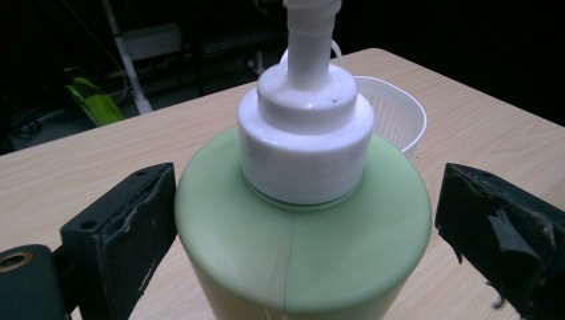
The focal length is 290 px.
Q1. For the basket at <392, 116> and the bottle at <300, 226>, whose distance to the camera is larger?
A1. The basket

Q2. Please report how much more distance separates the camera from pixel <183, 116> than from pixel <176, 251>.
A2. 6.9 inches

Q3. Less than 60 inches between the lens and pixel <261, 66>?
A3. No

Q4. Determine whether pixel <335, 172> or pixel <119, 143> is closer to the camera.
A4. Pixel <335, 172>

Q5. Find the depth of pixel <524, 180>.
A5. 13.4 inches

